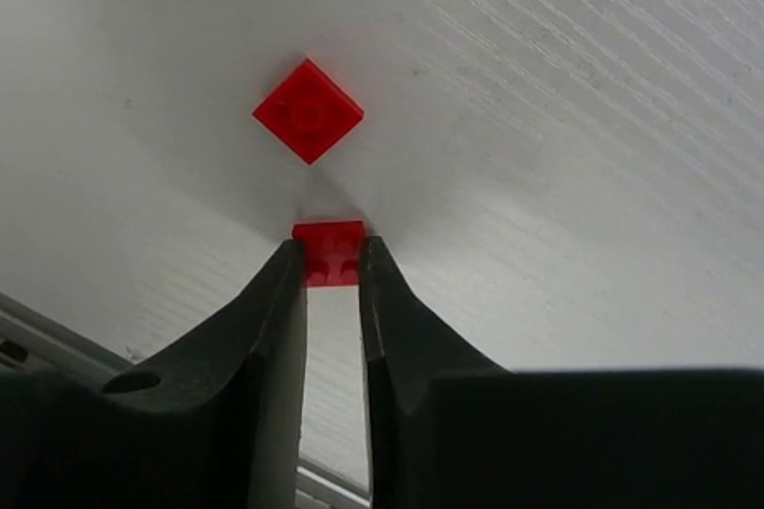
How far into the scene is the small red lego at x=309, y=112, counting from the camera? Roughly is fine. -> 133 millimeters
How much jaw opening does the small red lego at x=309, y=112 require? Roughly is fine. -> 16 millimeters
